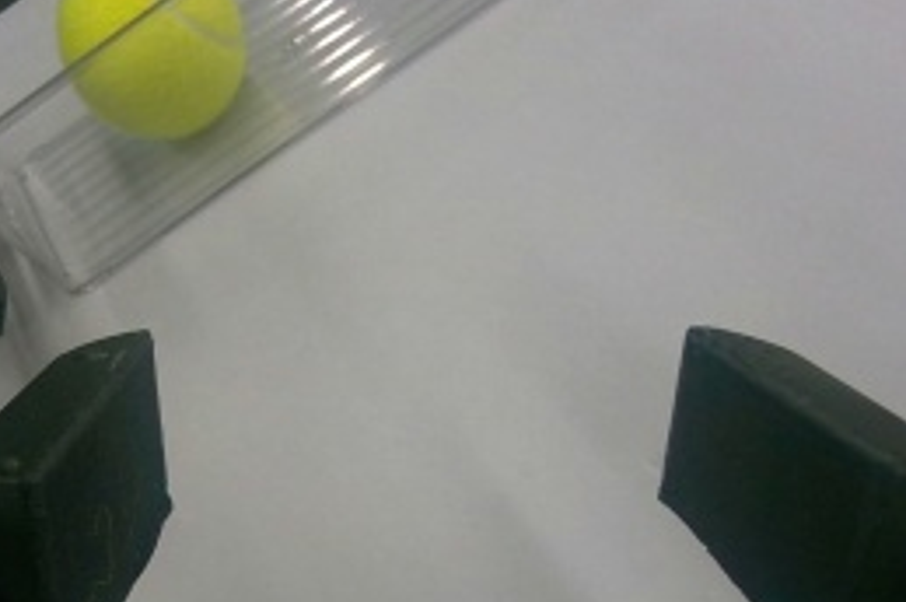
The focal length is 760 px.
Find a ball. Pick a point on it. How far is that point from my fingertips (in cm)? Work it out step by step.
Where the fingertips would meet: at (422, 453), depth: about 11.2 cm
Ball: at (152, 47), depth: about 24.8 cm
Forward = object depth - fingertip depth = 24.8 - 11.2 = 13.6 cm
Right of the fingertips: about -7.7 cm
Down from the fingertips: about -12.3 cm
Distance = sqrt(forward^2 + right^2 + down^2) = sqrt(13.6^2 + (-7.7)^2 + (-12.3)^2) = 19.9 cm
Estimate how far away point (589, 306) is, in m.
0.218
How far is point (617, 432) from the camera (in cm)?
19.9
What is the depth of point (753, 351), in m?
0.094
